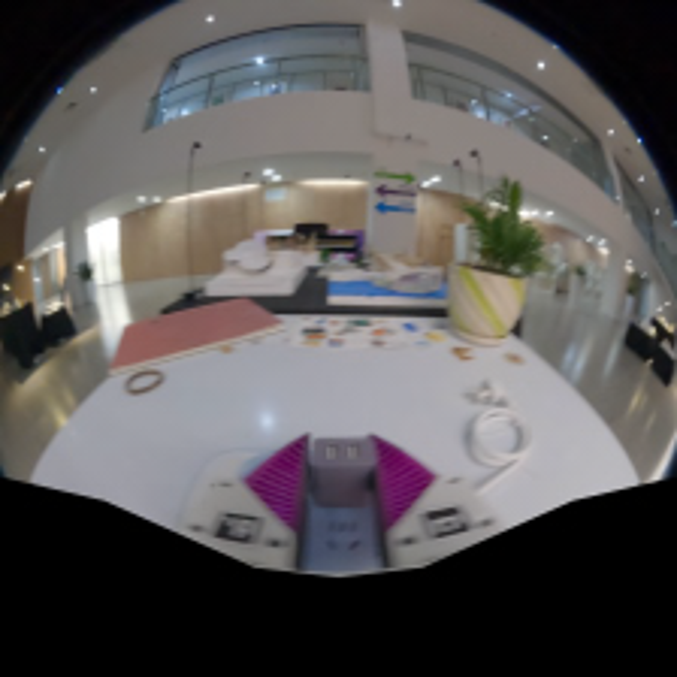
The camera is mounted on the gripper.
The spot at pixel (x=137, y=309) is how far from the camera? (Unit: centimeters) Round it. 346 centimeters
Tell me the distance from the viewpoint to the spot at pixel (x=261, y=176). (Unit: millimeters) 4209 millimeters
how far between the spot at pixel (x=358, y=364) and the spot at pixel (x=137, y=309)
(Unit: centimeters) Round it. 460 centimeters
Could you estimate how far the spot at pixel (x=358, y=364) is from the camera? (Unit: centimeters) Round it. 42 centimeters
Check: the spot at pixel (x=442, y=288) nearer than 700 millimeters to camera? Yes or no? No
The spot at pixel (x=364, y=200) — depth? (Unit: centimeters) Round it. 512 centimeters
